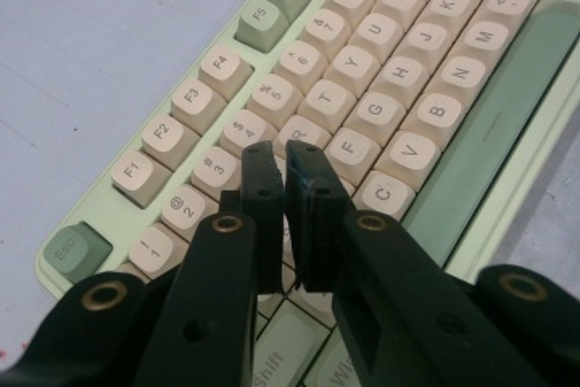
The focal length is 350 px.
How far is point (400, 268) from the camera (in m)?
0.064
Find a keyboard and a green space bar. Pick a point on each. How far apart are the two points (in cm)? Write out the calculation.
Keyboard: pixel (430, 87), depth: about 13.3 cm
Green space bar: pixel (437, 218), depth: about 11.4 cm
Offset in the image plane: about 4.9 cm
Depth offset = 13.3 - 11.4 = 1.9 cm
Straight-line distance = sqrt(offset in the image plane^2 + depth offset^2) = sqrt(4.9^2 + 1.9^2) = 5.3 cm
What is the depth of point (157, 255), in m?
0.124
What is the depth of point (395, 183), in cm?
11.9
